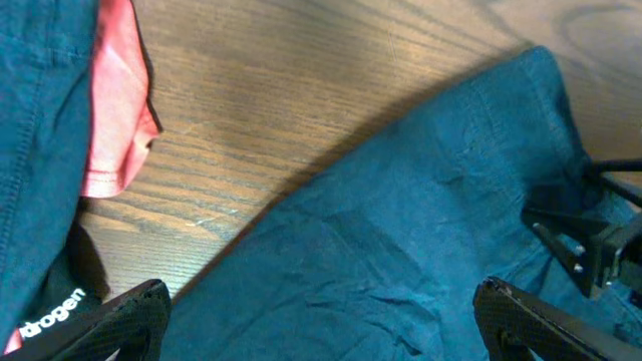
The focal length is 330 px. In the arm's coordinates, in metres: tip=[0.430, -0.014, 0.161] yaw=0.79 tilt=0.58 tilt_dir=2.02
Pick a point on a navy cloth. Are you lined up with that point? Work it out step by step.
Navy cloth: pixel (351, 276)
Spot straight below the gripper: (277, 240)
Gap right in the image ≈ 0.061 m
Gap up in the image ≈ -0.029 m
Image right, in the arm's axes = (cos(yaw), sin(yaw)) = (cos(0.79), sin(0.79)) = (0.704, 0.710)
Image up, in the arm's axes = (-sin(yaw), cos(yaw)) = (-0.710, 0.704)
Move = gap right × image right + gap up × image up = 0.061 × (0.704, 0.710) + (-0.029) × (-0.710, 0.704) = (0.064, 0.023) m
Target = tip + move = (0.430, -0.014) + (0.064, 0.023) = (0.494, 0.009) m
Distance to move = √(0.064² + 0.023²) = 0.068 m
Lined up (within 0.02 m)? 0.068 ≥ 0.02, so no
